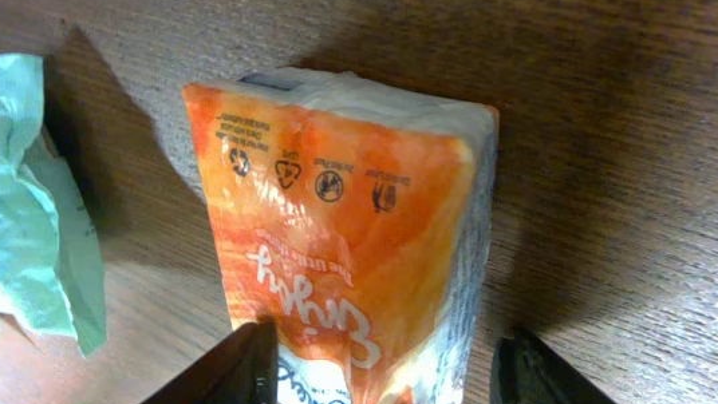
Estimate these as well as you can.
Q1. How much distance separates the camera from the surface at x=657, y=105?
1. 30 millimeters
2. 271 millimeters
3. 63 millimeters
4. 130 millimeters
A1. 3.

Q2. Give me the range from the camera to the surface at x=632, y=387.
1. 186 millimeters
2. 19 millimeters
3. 86 millimeters
4. 40 millimeters
A2. 3.

Q3. What depth does the camera see the surface at x=50, y=138 at?
1. 66 millimeters
2. 270 millimeters
3. 133 millimeters
A3. 3.

Q4. What depth would a depth sensor at the camera report for the surface at x=690, y=129?
1. 62 millimeters
2. 94 millimeters
A4. 1.

Q5. Out of the surface at x=592, y=380 and the surface at x=134, y=182, which one is the farther away?
1. the surface at x=592, y=380
2. the surface at x=134, y=182
A5. 2.

Q6. Give the depth of the surface at x=0, y=264 relative to the camera.
1. 262 millimeters
2. 122 millimeters
A6. 2.

Q7. How far is the surface at x=50, y=138 away from the surface at x=592, y=380?
1. 158 millimeters
2. 77 millimeters
A7. 1.

